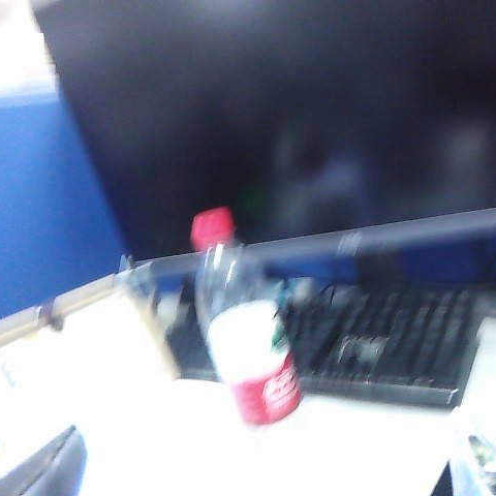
If the image centre were the origin and the x-axis pointed right, would the keyboard at column 386, row 342's x value be negative or positive? Format: JSON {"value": "positive"}
Measuring the gap starting at the red-capped bottle at column 244, row 331 and ending at the gripper, which direction would the ruler point, from the camera's view, right or left? Format: JSON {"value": "right"}
If the gripper must avoid moving toward the red-capped bottle at column 244, row 331, should it shift right or left in the camera image? Format: JSON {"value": "right"}
